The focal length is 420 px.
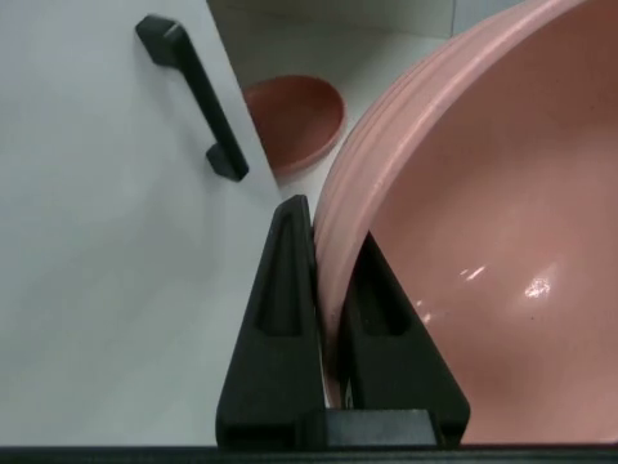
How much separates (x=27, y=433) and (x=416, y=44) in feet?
1.922

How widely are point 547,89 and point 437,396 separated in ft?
0.349

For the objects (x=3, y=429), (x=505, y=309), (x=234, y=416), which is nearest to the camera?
(x=234, y=416)

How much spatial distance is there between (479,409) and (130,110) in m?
0.198

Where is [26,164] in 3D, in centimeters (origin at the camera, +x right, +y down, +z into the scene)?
(-11.9, -2.8, 17.2)

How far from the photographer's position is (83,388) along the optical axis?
9.31 inches

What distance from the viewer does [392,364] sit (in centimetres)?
7.2

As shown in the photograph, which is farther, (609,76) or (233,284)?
(233,284)

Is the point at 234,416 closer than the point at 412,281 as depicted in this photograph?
Yes

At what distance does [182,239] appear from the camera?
0.261 m

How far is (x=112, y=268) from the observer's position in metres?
0.225

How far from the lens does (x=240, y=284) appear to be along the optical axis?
12.92 inches

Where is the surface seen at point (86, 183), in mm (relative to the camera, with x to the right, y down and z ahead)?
(-106, -23, 197)

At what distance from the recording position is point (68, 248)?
0.655 feet

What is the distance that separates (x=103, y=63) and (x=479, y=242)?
0.175 m

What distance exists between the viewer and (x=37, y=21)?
159mm

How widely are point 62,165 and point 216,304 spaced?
0.160 meters

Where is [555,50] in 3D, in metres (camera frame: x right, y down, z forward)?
(0.066, -0.049, 0.118)

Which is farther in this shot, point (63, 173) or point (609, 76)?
point (63, 173)

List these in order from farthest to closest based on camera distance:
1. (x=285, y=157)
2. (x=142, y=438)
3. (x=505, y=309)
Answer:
1. (x=285, y=157)
2. (x=142, y=438)
3. (x=505, y=309)

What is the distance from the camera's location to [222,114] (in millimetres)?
224

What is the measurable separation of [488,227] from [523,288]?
0.028 meters

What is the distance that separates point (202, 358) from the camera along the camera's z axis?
32.2 centimetres
